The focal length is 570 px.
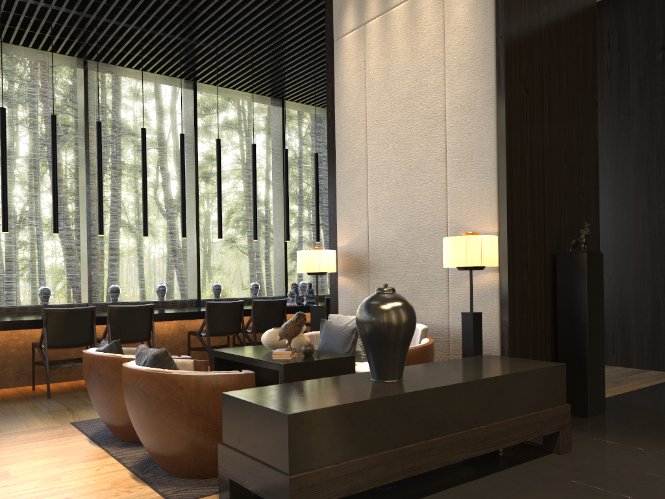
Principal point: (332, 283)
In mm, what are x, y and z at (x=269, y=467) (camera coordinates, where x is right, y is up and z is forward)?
(-254, -745, 2332)

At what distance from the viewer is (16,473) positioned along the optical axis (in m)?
3.18

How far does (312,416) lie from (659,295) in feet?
17.2

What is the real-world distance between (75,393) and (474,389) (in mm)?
4124

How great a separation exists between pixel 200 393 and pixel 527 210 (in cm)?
270

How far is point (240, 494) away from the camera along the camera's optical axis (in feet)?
8.68

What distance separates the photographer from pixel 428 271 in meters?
4.70

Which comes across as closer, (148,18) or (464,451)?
(464,451)

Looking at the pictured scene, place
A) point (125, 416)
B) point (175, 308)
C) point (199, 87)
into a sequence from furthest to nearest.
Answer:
1. point (199, 87)
2. point (175, 308)
3. point (125, 416)

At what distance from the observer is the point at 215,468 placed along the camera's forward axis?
118 inches

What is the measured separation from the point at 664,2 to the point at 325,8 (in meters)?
3.57

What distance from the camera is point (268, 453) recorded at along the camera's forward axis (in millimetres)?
2348

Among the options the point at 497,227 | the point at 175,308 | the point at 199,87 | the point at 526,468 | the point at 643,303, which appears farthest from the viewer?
the point at 199,87

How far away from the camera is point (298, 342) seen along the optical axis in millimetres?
3968

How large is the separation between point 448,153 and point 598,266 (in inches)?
55.5

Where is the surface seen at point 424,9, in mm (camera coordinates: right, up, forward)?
(750, 2236, 4691)

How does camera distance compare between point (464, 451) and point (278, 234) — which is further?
point (278, 234)

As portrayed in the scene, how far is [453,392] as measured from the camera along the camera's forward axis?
9.17 ft

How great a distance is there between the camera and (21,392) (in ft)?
18.3

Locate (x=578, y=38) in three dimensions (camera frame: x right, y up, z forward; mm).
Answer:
(1990, 1982, 4642)

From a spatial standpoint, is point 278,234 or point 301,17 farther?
point 278,234

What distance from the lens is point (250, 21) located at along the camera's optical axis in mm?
6410

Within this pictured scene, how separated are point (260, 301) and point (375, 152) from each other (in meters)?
2.35
